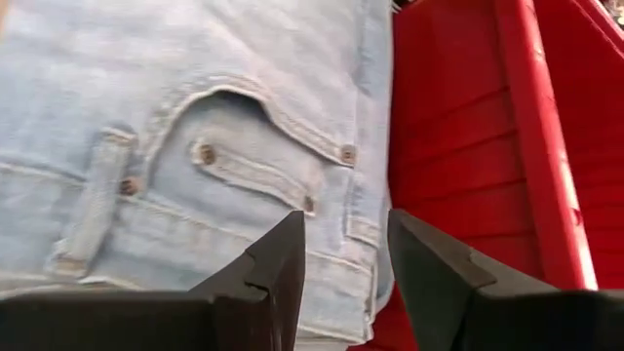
Which of the point at (56, 222) and the point at (385, 36) is at the greater distance from the camera?
the point at (385, 36)
Please tell me the depth of the point at (141, 167) as seen from the camera. (Unit: inches)
about 5.7 inches
Camera distance of the point at (531, 202)? (Unit: inches)
about 6.6 inches
Which is the more faraway one, the point at (509, 216) or the point at (127, 135)?
the point at (509, 216)
how far is it the point at (11, 154) to the point at (56, 222)
(Unit: inches)
about 1.3 inches
is the camera less than 3 inches away from the point at (11, 154)
Reply YES or NO.
NO
